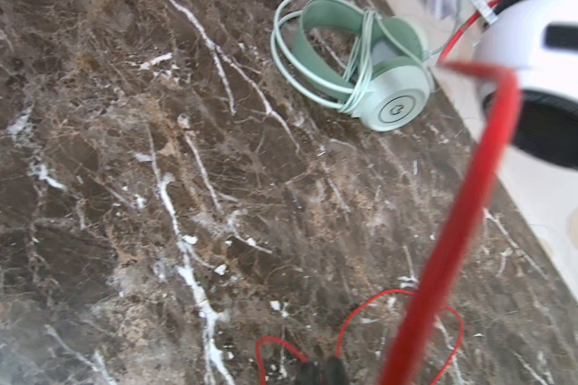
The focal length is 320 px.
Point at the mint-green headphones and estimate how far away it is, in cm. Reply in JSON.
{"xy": [380, 90], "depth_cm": 39.7}
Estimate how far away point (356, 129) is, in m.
0.46
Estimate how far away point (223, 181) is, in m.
0.34
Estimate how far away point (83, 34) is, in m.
0.32
